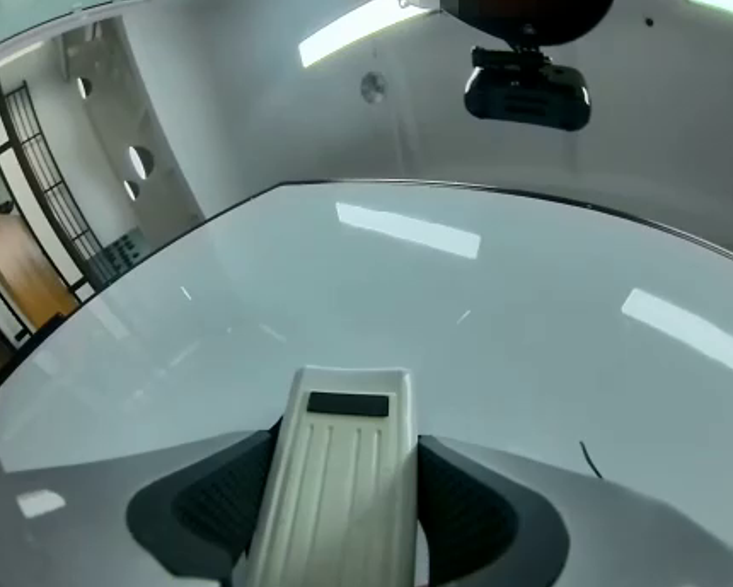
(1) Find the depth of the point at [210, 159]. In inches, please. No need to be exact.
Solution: 78 in
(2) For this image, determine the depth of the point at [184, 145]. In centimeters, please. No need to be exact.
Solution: 183 cm
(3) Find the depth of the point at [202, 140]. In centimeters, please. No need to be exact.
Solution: 187 cm
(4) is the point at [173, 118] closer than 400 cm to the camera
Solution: yes
